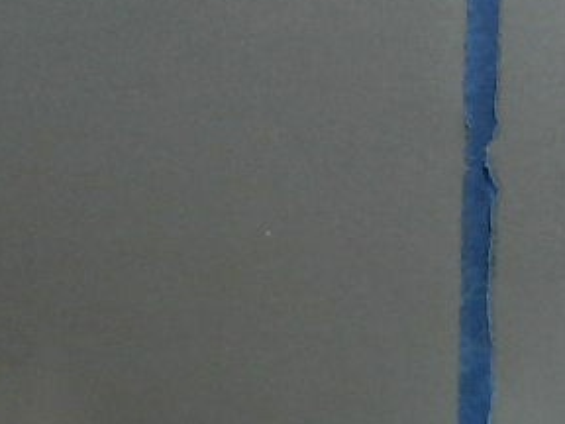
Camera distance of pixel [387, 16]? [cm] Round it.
About 25cm
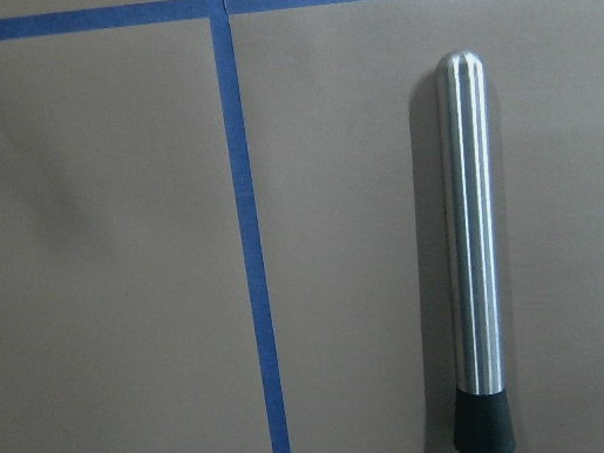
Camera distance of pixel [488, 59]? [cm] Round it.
About 28cm
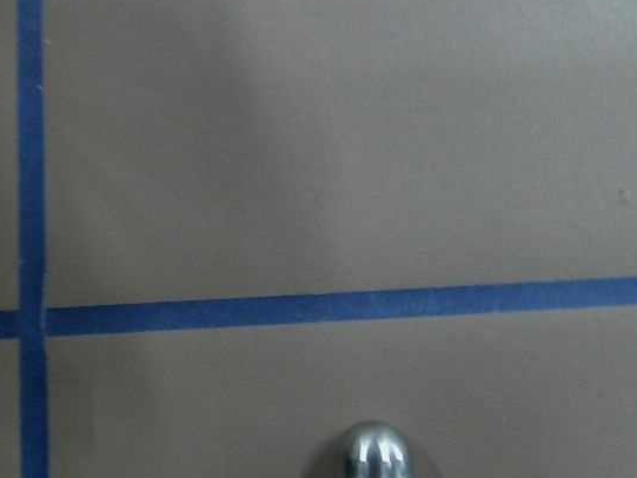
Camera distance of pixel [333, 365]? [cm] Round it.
About 19cm
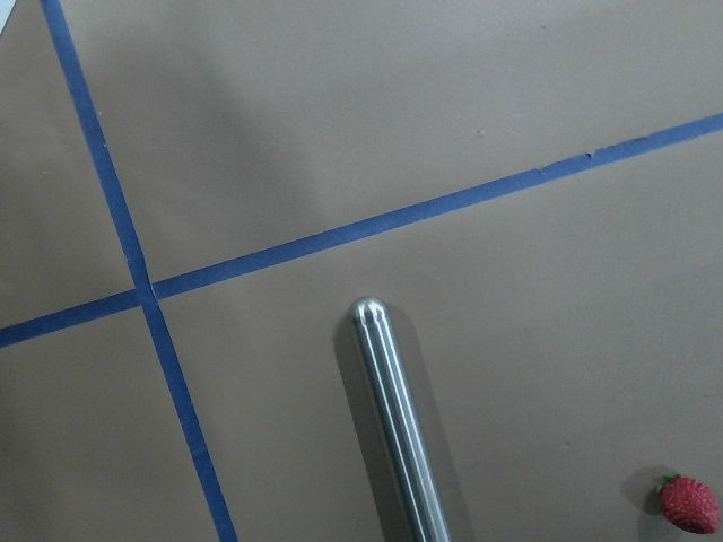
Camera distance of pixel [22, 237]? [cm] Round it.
About 28cm
